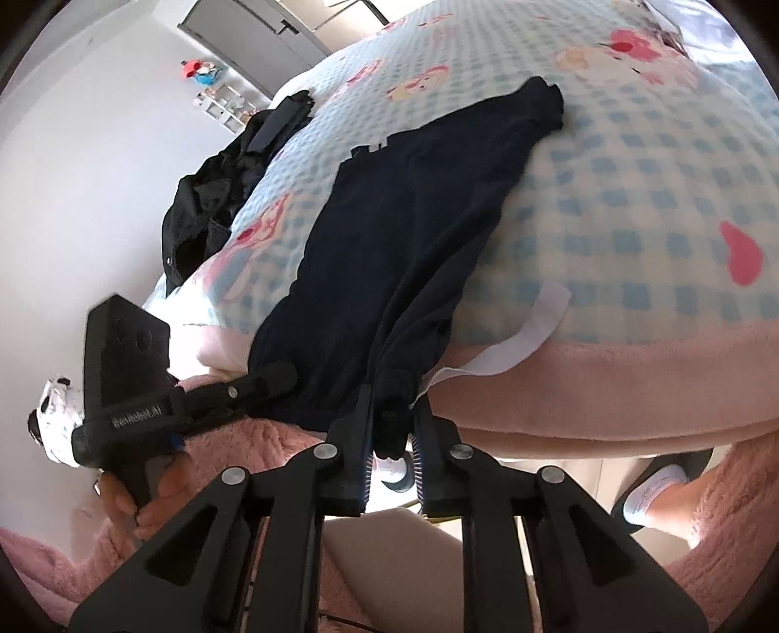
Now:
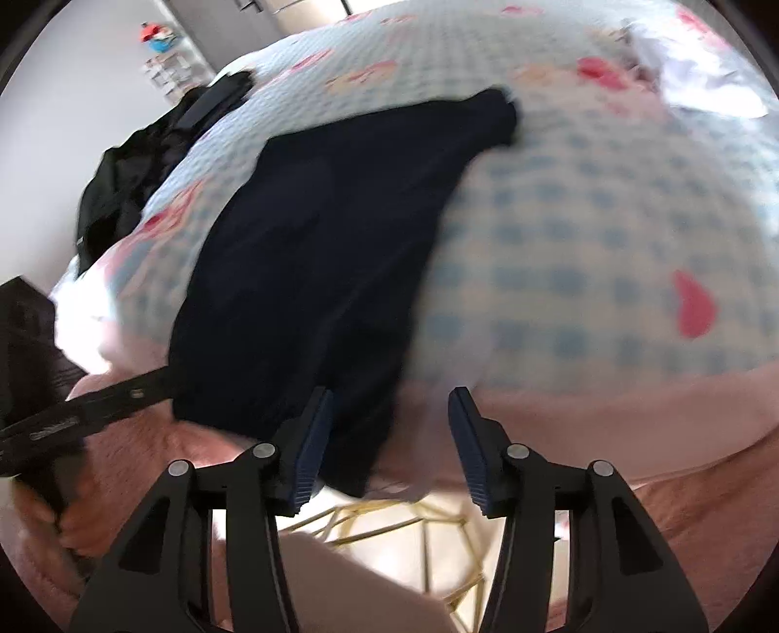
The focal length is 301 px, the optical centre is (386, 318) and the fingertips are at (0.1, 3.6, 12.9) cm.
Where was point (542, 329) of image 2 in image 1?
[608, 286]
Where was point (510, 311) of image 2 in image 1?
[580, 273]
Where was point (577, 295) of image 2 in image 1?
[636, 254]
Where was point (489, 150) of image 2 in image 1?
[546, 137]
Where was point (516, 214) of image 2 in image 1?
[576, 190]
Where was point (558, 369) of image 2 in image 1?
[626, 320]
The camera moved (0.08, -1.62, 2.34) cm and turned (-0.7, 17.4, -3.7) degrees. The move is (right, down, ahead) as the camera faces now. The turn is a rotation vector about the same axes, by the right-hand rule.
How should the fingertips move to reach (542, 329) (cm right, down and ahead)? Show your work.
In image 1: (608, 286)
Lens distortion: too large to triangulate
Estimated depth: about 11.8 cm
Right of the camera: about 6.7 cm
Down from the camera: about 0.5 cm
Offset = (right, down, depth) - fingertips = (6.7, 0.5, 11.8) - (0.1, 3.6, 12.9) = (6.6, -3.1, -1.1) cm
If I closed now, would that point be between the fingertips? no
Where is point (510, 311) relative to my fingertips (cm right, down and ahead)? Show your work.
In image 1: (580, 273)
Lens distortion: too large to triangulate
Estimated depth: about 12.6 cm
Right of the camera: about 5.5 cm
Down from the camera: about -0.3 cm
Offset = (right, down, depth) - fingertips = (5.5, -0.3, 12.6) - (0.1, 3.6, 12.9) = (5.4, -3.9, -0.3) cm
If I closed now, would that point be between the fingertips? no
